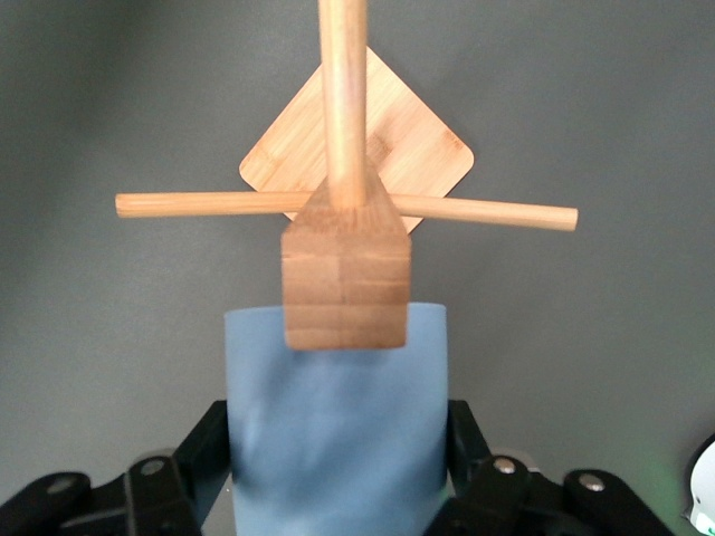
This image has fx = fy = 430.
- How far is the cup at (335, 436) from me, looking through this camera in millimetres? Roughly is fine. Answer in JSON.
- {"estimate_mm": 117}
- how far past pixel (180, 248) is pixel (522, 448), depth-wise
Give it in millimetres. Roughly is fine. Answer in JSON.
- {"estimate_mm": 71}
- Tell me how far into the scene pixel (383, 32) sits, measured from the camera. Give it in millimetres. Roughly is fine. Answer in JSON.
- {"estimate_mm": 383}
- Length of the straight line joining the cup at (335, 436) and pixel (537, 49) in millimetres? Roughly is fine. Answer in JSON.
- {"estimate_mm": 400}
- Which has the larger depth value, pixel (496, 438) or pixel (249, 40)? Answer in JSON.
- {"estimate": "pixel (496, 438)"}
- How far into the scene is pixel (101, 93), counting from the camera in millimetres? Roughly is fine. Answer in JSON.
- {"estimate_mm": 395}
- Give the depth of pixel (537, 49) relative to the camera. Give it in millimetres. Roughly is fine. Answer in JSON.
- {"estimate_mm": 387}
- If I drew a straight line from pixel (522, 448) to pixel (101, 93), how long would it be in millimetres? Roughly is fine. Answer in JSON.
- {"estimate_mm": 583}
